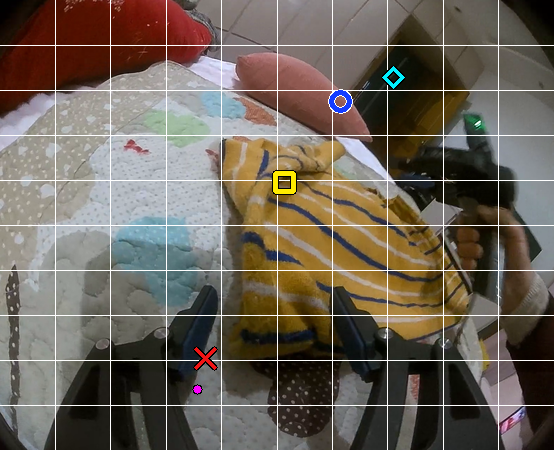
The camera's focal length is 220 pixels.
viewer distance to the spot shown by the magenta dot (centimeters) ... 6.8
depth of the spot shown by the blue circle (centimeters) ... 46.8
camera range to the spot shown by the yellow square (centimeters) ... 16.0
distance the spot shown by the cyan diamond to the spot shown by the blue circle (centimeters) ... 287.6
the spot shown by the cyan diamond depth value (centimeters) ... 220.0
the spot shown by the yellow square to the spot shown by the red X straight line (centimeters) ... 12.8
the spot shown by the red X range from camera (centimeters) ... 8.1
